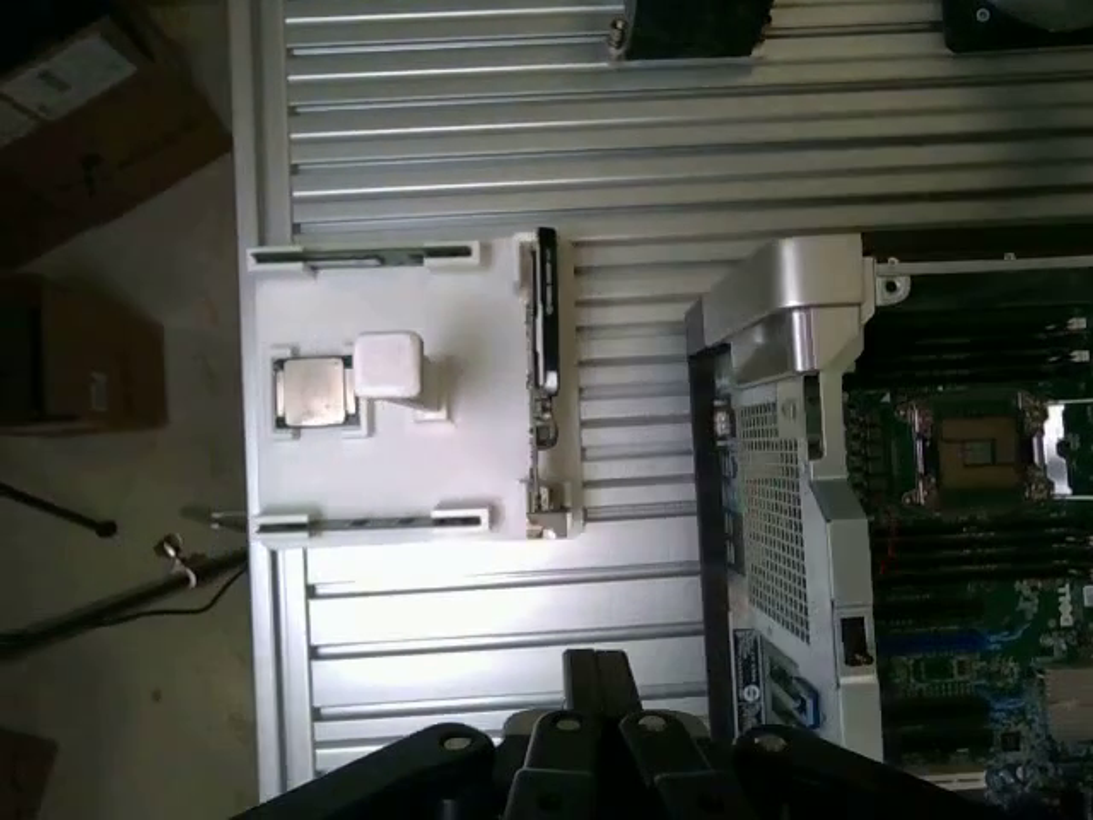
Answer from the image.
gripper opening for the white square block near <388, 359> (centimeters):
2.9
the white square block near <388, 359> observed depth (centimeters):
28.9
